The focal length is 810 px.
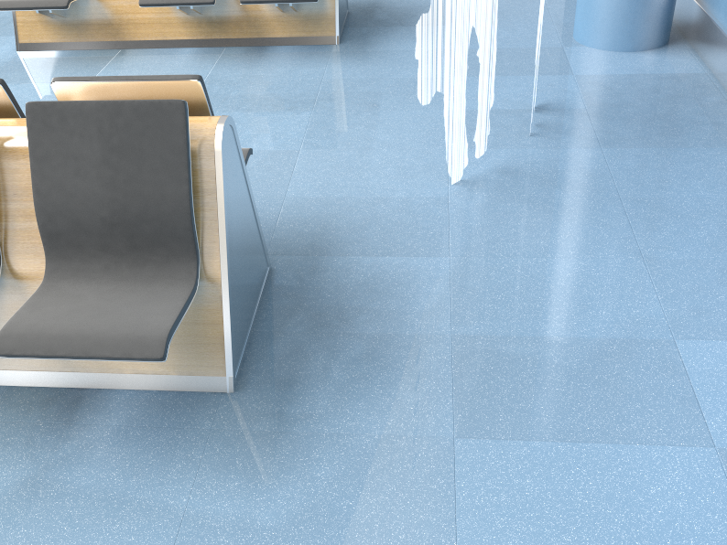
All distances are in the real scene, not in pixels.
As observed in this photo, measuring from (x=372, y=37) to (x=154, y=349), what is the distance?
12.7ft

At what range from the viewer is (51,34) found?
5.57m

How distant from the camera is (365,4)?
618 cm

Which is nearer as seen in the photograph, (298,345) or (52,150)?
(52,150)

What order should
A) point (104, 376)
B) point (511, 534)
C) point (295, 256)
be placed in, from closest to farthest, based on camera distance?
point (511, 534) → point (104, 376) → point (295, 256)

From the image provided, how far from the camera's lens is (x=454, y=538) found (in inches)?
83.4

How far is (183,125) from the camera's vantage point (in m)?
2.35

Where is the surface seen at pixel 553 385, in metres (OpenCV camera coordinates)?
(0.60, 0.36, 2.59)

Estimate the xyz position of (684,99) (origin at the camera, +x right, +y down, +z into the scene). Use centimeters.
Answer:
(172, -93, 443)

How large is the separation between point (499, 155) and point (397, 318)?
1.38 metres

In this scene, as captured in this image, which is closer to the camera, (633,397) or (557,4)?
(633,397)

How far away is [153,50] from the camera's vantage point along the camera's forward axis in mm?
5496

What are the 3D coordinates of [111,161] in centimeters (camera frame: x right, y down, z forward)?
(-75, -33, 239)

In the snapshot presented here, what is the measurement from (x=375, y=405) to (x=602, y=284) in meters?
1.05

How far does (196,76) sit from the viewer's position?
98.4 inches

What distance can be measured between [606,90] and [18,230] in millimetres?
3296

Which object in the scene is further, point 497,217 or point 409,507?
point 497,217

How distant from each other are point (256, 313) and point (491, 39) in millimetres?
1595

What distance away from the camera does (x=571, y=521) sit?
2.15 m

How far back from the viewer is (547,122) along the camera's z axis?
4260mm

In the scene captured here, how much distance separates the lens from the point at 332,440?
2.42 m

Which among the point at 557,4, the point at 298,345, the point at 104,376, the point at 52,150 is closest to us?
the point at 52,150

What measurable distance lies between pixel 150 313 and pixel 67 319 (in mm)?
236
